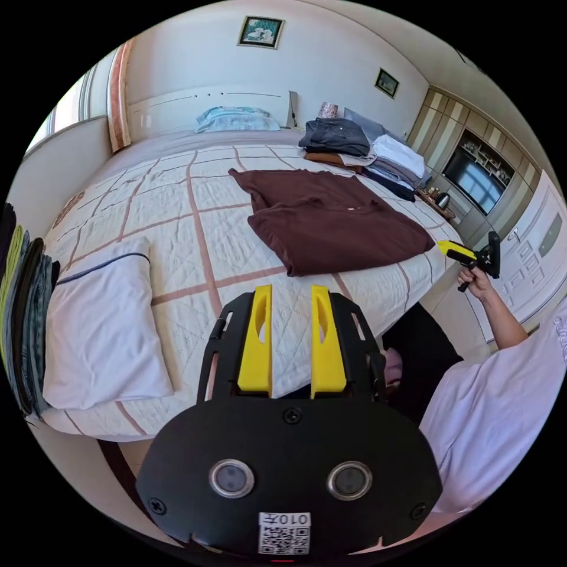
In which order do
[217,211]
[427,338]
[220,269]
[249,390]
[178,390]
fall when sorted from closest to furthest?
1. [249,390]
2. [178,390]
3. [220,269]
4. [217,211]
5. [427,338]

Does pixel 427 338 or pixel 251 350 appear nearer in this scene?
pixel 251 350

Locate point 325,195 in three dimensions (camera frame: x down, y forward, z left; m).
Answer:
(-0.286, 0.455, -0.119)

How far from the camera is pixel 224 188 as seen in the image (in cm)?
40.6

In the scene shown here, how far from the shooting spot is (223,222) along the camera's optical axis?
0.321 m

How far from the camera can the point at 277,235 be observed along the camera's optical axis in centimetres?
28.8

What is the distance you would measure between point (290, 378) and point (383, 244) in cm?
37.7

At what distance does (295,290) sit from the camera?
0.265 metres

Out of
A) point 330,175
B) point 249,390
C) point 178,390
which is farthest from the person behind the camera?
point 330,175

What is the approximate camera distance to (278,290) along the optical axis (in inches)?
10.15

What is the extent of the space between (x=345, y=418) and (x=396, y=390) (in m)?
0.530

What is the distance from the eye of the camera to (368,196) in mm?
521

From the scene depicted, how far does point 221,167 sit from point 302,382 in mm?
708

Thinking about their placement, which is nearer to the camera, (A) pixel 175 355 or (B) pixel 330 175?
(A) pixel 175 355

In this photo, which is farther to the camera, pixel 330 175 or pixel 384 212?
pixel 330 175

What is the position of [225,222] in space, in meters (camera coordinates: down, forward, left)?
(-0.139, 0.320, 0.128)

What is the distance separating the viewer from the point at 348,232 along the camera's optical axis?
356mm

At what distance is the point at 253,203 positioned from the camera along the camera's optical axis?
369 millimetres

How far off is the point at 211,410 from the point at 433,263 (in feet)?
2.240

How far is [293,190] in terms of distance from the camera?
44.2cm

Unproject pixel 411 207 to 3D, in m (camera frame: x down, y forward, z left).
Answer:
(-0.417, 0.639, -0.638)

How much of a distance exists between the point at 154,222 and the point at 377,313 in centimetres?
53.9
